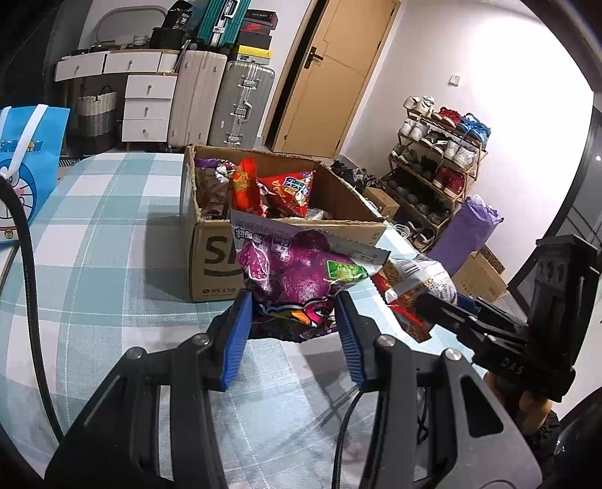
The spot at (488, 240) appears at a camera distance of 1.50m.
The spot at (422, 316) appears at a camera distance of 0.18m.
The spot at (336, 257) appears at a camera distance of 0.12m.
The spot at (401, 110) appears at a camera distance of 2.15m.
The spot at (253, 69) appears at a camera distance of 1.52m.
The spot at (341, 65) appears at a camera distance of 2.11m.
